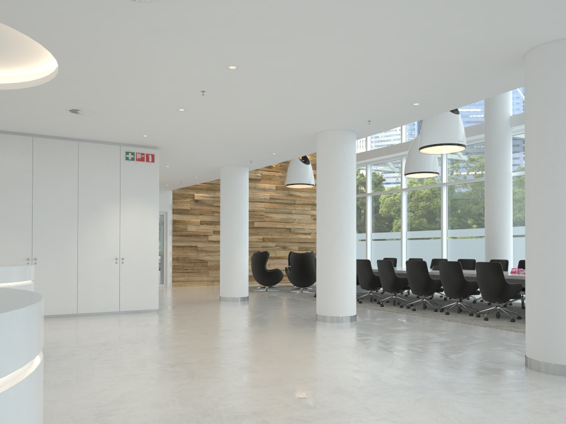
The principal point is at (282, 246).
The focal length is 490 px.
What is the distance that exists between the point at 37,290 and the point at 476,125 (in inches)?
447

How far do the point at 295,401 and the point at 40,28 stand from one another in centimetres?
387

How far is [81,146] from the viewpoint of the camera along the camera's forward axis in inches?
337

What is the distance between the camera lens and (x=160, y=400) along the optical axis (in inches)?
147

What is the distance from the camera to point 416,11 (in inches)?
158

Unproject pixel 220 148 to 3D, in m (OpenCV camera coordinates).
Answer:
(-1.18, -1.86, 9.31)

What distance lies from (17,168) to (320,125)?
5011mm

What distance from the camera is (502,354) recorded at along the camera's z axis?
17.7ft

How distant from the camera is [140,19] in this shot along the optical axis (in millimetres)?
4144

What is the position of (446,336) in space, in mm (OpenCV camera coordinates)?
(2196, 1215, 6568)

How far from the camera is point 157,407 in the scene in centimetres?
356

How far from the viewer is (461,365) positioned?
4.90m

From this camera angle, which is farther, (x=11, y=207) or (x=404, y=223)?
(x=404, y=223)

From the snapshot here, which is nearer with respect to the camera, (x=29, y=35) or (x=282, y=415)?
(x=282, y=415)

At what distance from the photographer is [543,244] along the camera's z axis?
181 inches

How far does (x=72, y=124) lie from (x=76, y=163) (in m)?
1.07

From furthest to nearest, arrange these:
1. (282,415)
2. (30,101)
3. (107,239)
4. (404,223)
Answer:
1. (404,223)
2. (107,239)
3. (30,101)
4. (282,415)

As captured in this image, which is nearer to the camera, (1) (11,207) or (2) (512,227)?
(1) (11,207)

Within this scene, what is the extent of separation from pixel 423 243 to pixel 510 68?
10558 millimetres

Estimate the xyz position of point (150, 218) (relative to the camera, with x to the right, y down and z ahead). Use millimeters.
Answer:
(-2473, -503, 9118)

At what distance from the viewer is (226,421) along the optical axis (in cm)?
327

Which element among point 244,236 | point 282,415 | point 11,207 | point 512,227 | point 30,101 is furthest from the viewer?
point 512,227

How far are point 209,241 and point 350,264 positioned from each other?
9089 millimetres
